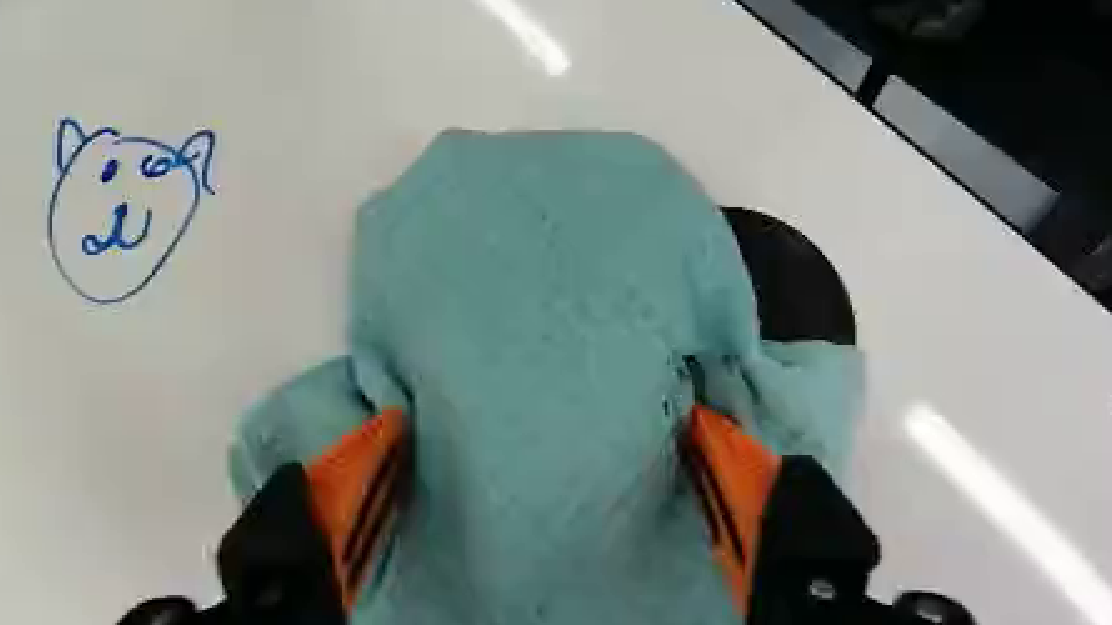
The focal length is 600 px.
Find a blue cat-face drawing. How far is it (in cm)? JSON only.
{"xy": [126, 218], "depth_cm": 25.4}
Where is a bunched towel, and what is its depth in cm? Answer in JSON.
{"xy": [548, 283], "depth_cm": 18.3}
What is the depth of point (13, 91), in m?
0.277
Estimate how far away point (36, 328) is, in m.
0.249
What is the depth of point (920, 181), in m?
0.212
